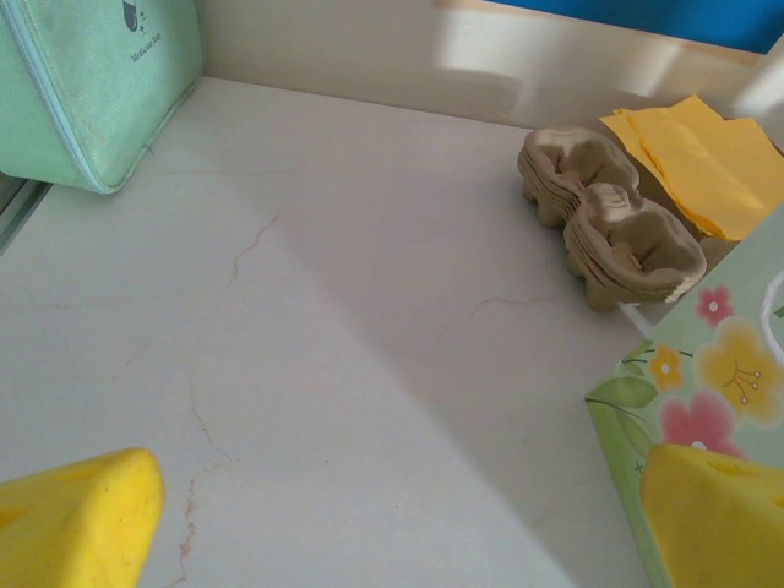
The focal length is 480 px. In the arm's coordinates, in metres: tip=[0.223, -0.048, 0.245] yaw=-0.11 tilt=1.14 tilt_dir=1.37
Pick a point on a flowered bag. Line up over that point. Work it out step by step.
Flowered bag: at (701, 385)
Where the gripper would land: below the image
Gap right in the image ≈ 0.199 m
Gap up in the image ≈ 0.099 m
Image right, in the arm's axes = (cos(yaw), sin(yaw)) = (cos(-0.11), sin(-0.11)) = (0.994, -0.110)
Image up, in the arm's axes = (-sin(yaw), cos(yaw)) = (0.110, 0.994)
Move = gap right × image right + gap up × image up = 0.199 × (0.994, -0.110) + 0.099 × (0.110, 0.994) = (0.209, 0.077) m
New position = tip + move = (0.223, -0.048) + (0.209, 0.077) = (0.432, 0.029) m
Length of the move = √(0.209² + 0.077²) = 0.223 m
Already lined up (within 0.02 m)? 0.223 ≥ 0.02, so no
